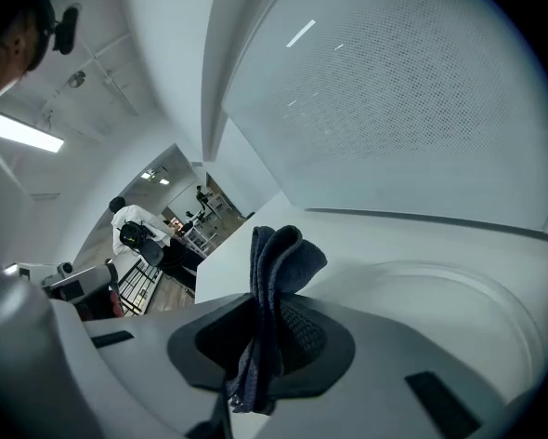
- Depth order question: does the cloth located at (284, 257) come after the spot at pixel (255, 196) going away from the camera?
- no
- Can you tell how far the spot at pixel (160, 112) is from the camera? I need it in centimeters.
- 182 cm
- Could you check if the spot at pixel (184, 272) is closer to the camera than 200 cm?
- yes
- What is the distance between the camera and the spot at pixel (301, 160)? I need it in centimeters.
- 19 cm
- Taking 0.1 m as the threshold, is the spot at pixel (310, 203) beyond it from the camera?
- yes
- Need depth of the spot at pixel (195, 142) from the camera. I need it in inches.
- 69 in
